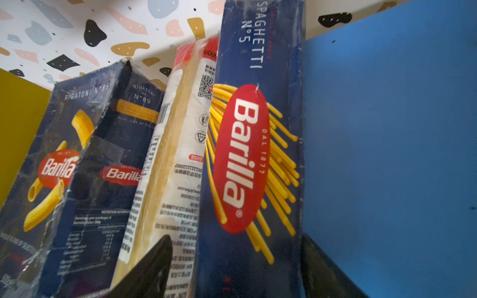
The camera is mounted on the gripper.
Which way should the wide rigatoni pasta box seen at (x=65, y=214) slide to reach the farther side edge of the photo, left or right?
Answer: Right
If the wide rigatoni pasta box seen at (x=65, y=214) were pushed a little toward the left edge of the frame, would it get farther from the centre?
Answer: Yes
